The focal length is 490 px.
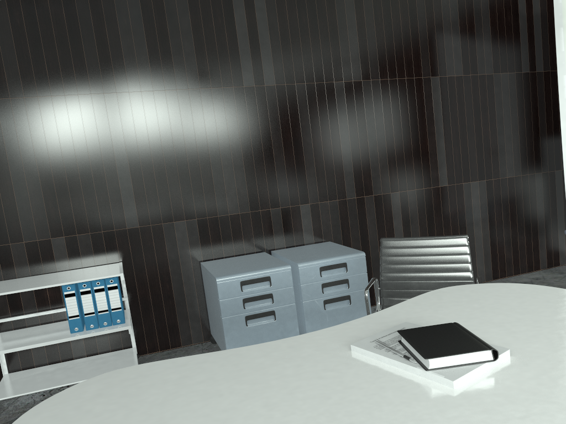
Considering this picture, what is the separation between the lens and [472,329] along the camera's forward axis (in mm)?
1292

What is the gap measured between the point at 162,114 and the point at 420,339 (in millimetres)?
2568

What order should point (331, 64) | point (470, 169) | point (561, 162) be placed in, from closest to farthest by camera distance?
point (331, 64) < point (470, 169) < point (561, 162)

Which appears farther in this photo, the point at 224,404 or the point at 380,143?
the point at 380,143

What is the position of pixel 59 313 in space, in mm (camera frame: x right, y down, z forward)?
(-1438, 652, 3152)

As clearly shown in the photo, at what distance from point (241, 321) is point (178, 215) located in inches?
34.5

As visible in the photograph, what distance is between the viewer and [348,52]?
12.1ft

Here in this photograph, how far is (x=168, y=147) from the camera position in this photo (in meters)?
3.28

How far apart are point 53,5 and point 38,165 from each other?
0.99m

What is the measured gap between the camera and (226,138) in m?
3.40

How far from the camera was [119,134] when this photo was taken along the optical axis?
317 centimetres

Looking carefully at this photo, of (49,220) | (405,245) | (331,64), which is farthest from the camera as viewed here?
(331,64)

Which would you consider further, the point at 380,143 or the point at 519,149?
the point at 519,149

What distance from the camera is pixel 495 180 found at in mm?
4176

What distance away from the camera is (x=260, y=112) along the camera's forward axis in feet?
11.4

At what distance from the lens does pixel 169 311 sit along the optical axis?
3.38m

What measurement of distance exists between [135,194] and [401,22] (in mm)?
2398

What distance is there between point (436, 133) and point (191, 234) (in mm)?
2114

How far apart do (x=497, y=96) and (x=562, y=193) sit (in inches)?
44.0

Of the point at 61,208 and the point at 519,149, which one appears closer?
the point at 61,208

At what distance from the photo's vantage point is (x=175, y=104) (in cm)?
328

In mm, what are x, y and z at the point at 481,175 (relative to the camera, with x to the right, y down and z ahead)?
(1667, -304, 4122)

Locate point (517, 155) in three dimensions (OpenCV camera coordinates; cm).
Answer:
(202, -49, 423)
